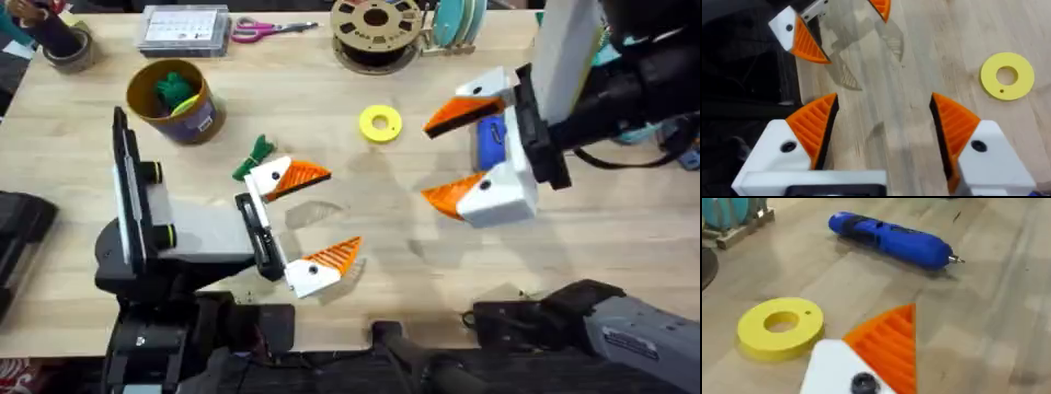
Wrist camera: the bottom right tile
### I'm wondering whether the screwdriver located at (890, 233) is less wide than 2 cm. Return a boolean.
false

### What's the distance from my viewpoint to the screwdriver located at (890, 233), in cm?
Its depth is about 53.5 cm.

